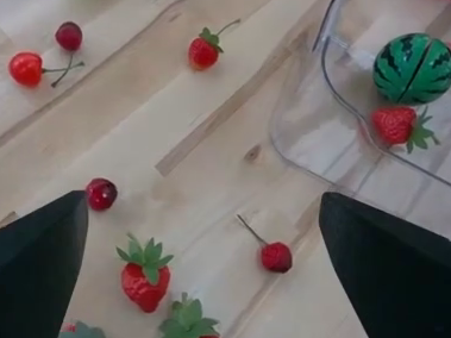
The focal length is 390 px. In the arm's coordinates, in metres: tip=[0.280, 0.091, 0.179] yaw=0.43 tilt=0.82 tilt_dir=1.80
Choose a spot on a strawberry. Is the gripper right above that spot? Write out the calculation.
Strawberry: at (145, 275)
Spot straight below the gripper: (139, 271)
Error right in the picture ≈ 0.004 m
Error up in the picture ≈ -0.003 m
Picture right, in the arm's axes = (cos(yaw), sin(yaw)) = (cos(0.43), sin(0.43)) = (0.909, 0.417)
Picture up, in the arm's axes = (-sin(yaw), cos(yaw)) = (-0.417, 0.909)
Move = error right * picture right + error up * picture up = 0.004 * (0.909, 0.417) + (-0.003) * (-0.417, 0.909) = (0.005, -0.001) m
Goal = tip + move = (0.280, 0.091) + (0.005, -0.001) = (0.285, 0.090) m
Distance to move = sqrt(0.005^2 + (-0.001)^2) = 0.005 m
Lined up (within 0.02 m)? 0.005 < 0.02, so yes
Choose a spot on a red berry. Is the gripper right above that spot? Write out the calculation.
Red berry: at (100, 189)
Spot straight below the gripper: (139, 271)
Error right in the picture ≈ -0.027 m
Error up in the picture ≈ 0.054 m
Picture right, in the arm's axes = (cos(yaw), sin(yaw)) = (cos(0.43), sin(0.43)) = (0.909, 0.417)
Picture up, in the arm's axes = (-sin(yaw), cos(yaw)) = (-0.417, 0.909)
Move = error right * picture right + error up * picture up = -0.027 * (0.909, 0.417) + 0.054 * (-0.417, 0.909) = (-0.047, 0.038) m
Goal = tip + move = (0.280, 0.091) + (-0.047, 0.038) = (0.233, 0.129) m
Distance to move = sqrt((-0.047)^2 + 0.038^2) = 0.060 m
Lined up (within 0.02 m)? 0.060 >= 0.02, so no
